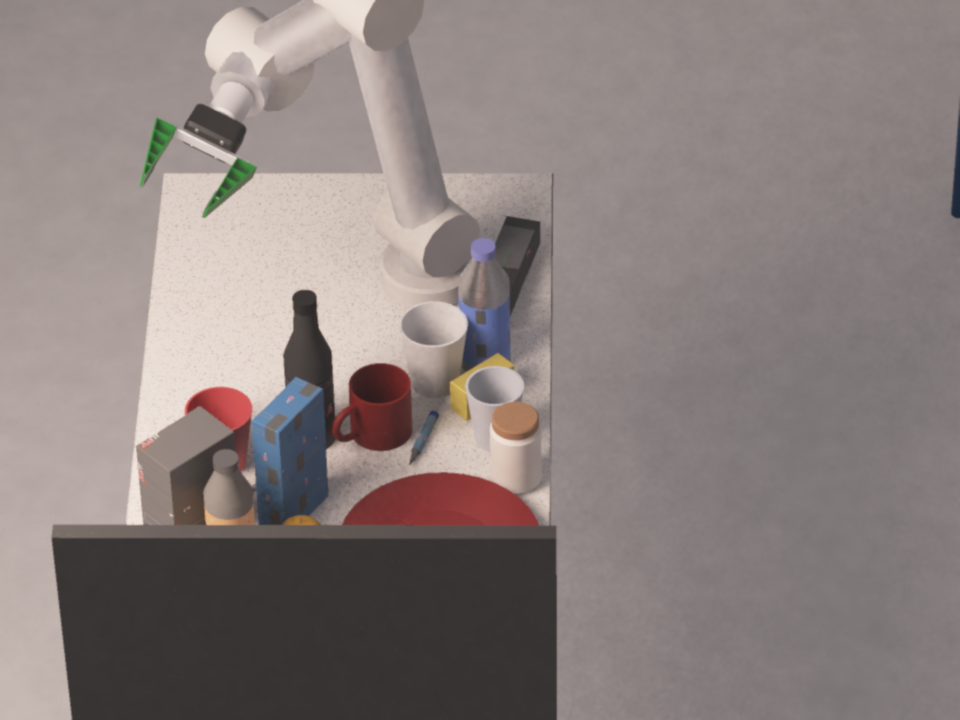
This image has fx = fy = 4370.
camera to the surface at column 32, row 567 distance pls
=> 6.42 m
depth from camera for the box at column 290, row 454
=> 5.23 m
Quick one: the surface at column 854, row 434 or the jar at column 515, row 447, which is farther out from the camera?
=> the surface at column 854, row 434
What depth would a depth sensor at the camera report for the bottle at column 484, row 306?
=> 5.43 m
From where this photo was taken, how far away is the surface at column 395, row 266?
=> 5.62 m
